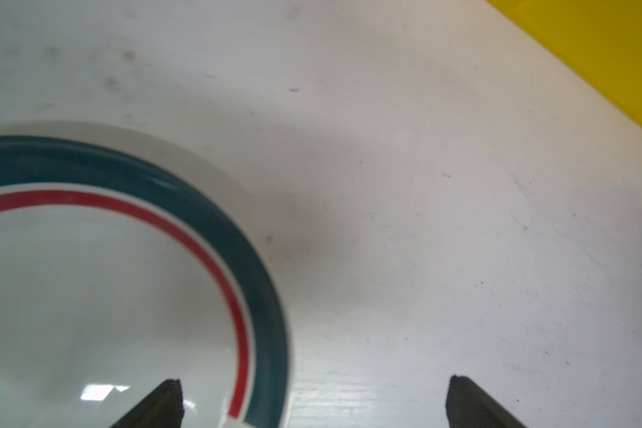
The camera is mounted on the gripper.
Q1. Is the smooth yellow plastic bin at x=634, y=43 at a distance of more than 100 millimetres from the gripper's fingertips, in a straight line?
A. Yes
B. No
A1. A. Yes

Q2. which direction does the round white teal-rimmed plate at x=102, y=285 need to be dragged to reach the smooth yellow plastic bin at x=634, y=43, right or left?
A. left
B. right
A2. B. right

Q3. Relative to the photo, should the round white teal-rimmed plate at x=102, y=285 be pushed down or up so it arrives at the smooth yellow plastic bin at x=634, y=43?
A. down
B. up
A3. B. up

